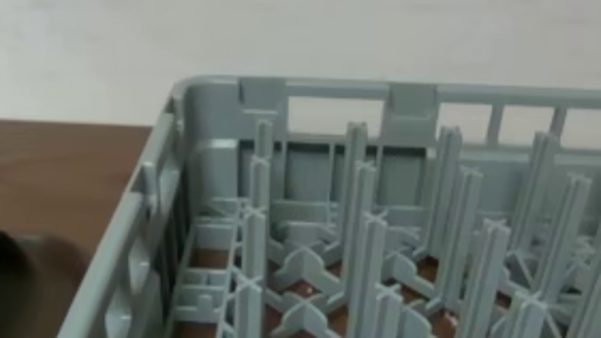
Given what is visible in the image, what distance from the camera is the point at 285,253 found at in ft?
1.359

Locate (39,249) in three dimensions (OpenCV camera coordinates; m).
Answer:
(-0.167, 0.051, 0.428)

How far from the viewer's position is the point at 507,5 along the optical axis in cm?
56.5

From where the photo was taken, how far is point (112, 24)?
57.6 cm

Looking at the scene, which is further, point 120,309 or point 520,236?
point 520,236

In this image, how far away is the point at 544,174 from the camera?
17.91 inches

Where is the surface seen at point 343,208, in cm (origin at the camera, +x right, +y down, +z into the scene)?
(2.6, 2.5, 43.7)

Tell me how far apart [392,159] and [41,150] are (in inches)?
11.54

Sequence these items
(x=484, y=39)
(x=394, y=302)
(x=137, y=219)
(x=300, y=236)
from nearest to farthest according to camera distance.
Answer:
(x=394, y=302) < (x=137, y=219) < (x=300, y=236) < (x=484, y=39)

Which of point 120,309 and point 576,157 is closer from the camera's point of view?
point 120,309

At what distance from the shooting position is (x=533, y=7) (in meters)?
0.566

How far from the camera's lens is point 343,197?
443mm

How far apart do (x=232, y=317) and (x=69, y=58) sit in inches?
13.02

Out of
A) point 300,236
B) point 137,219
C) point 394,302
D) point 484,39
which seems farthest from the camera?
point 484,39

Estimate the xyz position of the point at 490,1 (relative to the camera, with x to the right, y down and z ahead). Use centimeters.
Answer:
(14.5, -12.8, 56.4)

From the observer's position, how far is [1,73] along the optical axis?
0.595m

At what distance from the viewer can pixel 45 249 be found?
0.428 m

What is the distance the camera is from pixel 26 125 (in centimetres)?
60.7

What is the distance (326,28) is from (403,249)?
0.208 metres

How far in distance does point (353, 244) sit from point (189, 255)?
9.6 cm

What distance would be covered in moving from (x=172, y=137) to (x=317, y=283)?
0.116 meters

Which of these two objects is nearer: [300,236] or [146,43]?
[300,236]

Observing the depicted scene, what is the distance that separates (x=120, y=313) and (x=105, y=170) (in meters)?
0.289
